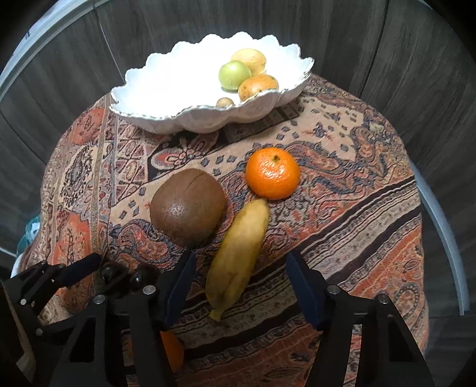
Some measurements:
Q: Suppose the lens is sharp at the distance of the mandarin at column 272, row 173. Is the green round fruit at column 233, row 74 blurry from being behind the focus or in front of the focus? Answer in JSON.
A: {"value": "behind the focus"}
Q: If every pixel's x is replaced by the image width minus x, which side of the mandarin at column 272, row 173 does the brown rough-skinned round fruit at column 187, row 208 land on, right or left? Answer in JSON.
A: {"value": "right"}
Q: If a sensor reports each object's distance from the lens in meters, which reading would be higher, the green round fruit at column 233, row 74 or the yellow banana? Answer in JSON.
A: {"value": "the green round fruit"}
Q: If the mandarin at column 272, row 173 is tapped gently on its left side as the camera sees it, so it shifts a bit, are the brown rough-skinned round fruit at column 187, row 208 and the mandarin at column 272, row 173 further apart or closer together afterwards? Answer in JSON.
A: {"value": "further apart"}
